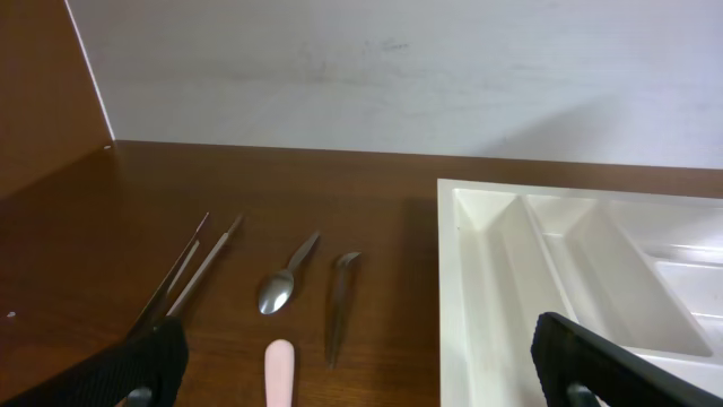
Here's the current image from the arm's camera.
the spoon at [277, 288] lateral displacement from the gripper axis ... 8 centimetres to the left
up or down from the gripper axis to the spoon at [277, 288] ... down
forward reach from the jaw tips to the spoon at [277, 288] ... 20 centimetres
